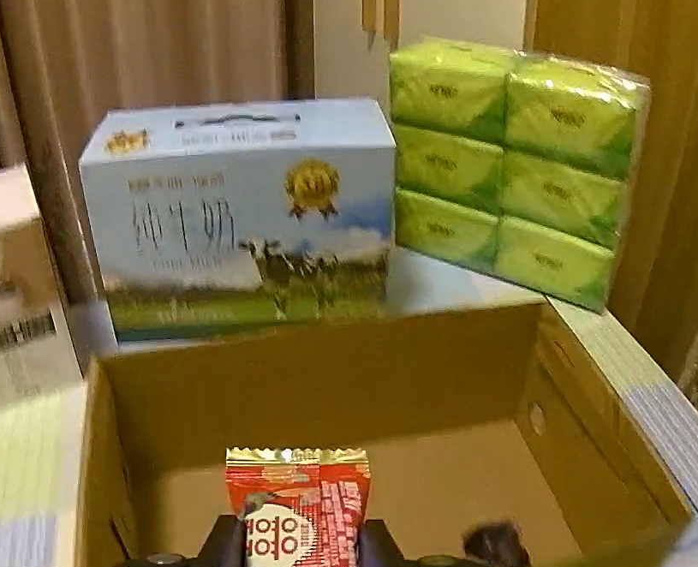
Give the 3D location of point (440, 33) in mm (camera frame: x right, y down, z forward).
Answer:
(132, -356, 853)

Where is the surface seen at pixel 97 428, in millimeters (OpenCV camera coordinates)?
(-153, 85, 359)

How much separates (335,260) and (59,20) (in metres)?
1.00

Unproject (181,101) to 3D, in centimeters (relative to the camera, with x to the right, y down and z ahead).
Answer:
(-37.5, -42.8, 140.0)

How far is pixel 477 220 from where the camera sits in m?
0.70

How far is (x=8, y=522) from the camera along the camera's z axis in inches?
16.92

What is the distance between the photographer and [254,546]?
5.65 inches

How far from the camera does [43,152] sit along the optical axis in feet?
4.33

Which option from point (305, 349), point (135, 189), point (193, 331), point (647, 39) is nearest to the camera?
point (305, 349)

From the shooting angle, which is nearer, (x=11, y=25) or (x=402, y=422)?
(x=402, y=422)

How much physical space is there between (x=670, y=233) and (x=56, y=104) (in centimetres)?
122.7

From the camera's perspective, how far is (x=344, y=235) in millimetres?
579

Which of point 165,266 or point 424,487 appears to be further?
point 165,266

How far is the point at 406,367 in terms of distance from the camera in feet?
1.55

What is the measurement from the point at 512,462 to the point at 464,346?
114mm

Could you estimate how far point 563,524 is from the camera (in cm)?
45.1

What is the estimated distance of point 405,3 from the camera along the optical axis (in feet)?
3.05

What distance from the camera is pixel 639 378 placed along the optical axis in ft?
1.95

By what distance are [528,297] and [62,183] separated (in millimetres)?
1106

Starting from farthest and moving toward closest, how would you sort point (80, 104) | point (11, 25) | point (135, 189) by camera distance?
point (80, 104) → point (11, 25) → point (135, 189)

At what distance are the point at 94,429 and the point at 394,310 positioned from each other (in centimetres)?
38.5

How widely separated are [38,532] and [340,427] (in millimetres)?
256

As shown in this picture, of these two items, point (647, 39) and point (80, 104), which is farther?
point (80, 104)
